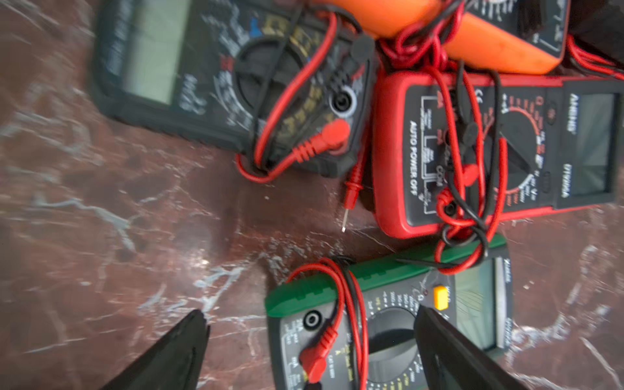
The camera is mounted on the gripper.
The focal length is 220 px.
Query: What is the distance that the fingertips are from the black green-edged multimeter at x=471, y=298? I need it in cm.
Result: 12.3 centimetres
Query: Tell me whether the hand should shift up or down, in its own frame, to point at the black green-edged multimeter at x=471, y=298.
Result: down
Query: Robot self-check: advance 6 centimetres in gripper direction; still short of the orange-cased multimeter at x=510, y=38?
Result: yes
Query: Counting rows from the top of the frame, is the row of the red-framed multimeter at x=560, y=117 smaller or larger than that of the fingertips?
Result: smaller
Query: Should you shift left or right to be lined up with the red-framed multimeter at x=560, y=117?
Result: right
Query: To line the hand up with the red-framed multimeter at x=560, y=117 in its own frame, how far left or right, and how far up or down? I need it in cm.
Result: 16.2 centimetres right, 6.6 centimetres up
